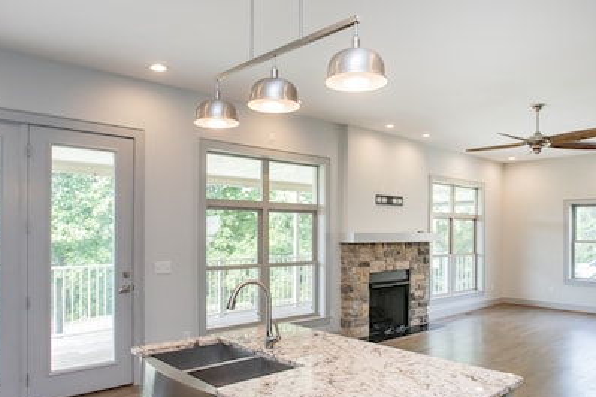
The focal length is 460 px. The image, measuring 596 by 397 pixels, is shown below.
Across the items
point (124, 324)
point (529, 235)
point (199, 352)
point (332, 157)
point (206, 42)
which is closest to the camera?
point (199, 352)

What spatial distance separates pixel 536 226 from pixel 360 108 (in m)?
5.35

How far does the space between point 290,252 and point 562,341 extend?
385cm

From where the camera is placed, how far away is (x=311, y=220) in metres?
6.10

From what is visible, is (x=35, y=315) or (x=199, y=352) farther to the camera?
(x=35, y=315)

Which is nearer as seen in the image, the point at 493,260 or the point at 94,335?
the point at 94,335

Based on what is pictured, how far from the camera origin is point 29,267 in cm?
390

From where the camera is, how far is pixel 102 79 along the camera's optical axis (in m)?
4.36

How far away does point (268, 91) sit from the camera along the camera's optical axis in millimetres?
2107

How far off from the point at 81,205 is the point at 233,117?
232 cm

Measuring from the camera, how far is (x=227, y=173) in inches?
207

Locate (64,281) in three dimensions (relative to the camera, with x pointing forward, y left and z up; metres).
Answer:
(4.08, 2.01, -0.73)

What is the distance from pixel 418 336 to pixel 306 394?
5015 mm

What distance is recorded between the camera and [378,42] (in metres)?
3.56

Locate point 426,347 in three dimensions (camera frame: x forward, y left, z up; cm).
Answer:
(561, -162, -187)

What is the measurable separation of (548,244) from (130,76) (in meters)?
7.80

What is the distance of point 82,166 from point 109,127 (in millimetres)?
429

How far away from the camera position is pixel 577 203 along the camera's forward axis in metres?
8.23

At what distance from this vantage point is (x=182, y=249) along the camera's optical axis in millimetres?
4714

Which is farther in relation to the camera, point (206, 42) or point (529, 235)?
point (529, 235)

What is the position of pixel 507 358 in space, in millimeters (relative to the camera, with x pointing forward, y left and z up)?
(5078, -2412, -1850)

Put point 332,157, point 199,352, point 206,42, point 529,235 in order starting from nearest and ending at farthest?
point 199,352
point 206,42
point 332,157
point 529,235

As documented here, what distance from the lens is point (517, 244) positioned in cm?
900
